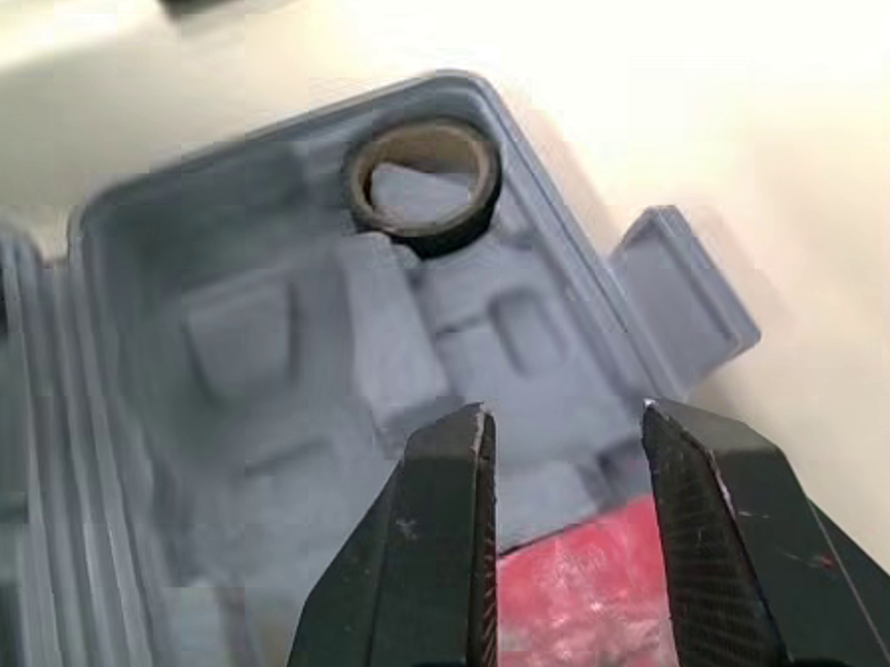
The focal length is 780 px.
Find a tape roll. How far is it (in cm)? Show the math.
Pixel: (452, 146)
Edge pixels: (349, 189), (498, 189)
Apparent span = 498 − 349 = 149 px
Actual span ≈ 4.0 cm
Distance from the camera = focal length × actual span / apparent span = 780 × 4.0 / 149 = 20.9 cm
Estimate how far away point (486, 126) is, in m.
0.216
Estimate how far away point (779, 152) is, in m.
0.220
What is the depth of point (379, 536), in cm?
6.9
